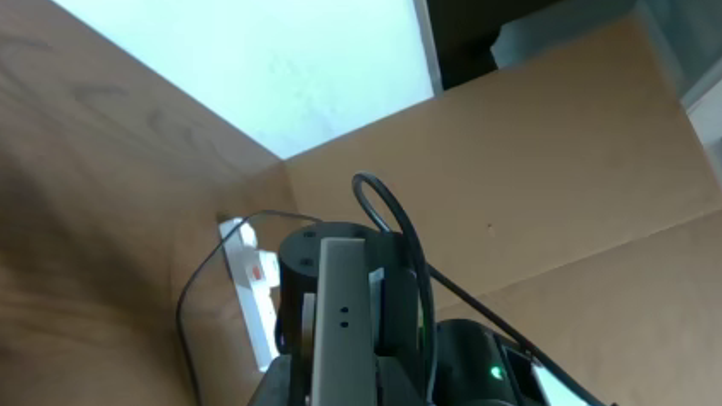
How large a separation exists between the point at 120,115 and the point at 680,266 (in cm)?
91.9

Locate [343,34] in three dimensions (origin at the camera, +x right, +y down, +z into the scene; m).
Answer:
(-0.026, -0.250, 0.819)

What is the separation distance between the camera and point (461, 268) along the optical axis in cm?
105.6

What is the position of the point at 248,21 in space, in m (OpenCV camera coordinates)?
(-0.145, -0.234, 0.704)

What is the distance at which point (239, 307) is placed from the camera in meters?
0.729

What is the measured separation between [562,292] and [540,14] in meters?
0.554

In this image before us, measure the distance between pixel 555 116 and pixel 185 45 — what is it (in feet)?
2.285

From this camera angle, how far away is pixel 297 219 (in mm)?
1164

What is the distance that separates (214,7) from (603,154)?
2.426 ft

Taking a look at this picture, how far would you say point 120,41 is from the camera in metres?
0.649

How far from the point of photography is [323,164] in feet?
3.852

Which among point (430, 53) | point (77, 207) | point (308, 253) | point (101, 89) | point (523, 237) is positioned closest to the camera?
point (308, 253)

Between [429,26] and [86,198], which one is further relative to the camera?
[429,26]

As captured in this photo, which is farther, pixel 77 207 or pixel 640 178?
pixel 640 178

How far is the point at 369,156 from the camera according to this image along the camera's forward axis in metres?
1.149

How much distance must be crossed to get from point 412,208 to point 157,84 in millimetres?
555

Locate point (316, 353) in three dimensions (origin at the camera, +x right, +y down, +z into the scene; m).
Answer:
(-0.007, 0.023, 0.085)

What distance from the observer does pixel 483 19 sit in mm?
1062

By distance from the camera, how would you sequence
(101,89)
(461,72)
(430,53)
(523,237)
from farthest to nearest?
(461,72) > (523,237) > (430,53) > (101,89)

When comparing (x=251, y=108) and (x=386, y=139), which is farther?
(x=386, y=139)

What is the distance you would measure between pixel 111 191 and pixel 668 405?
3.030 feet

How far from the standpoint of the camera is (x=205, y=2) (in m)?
0.640

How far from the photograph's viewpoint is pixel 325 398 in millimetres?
78
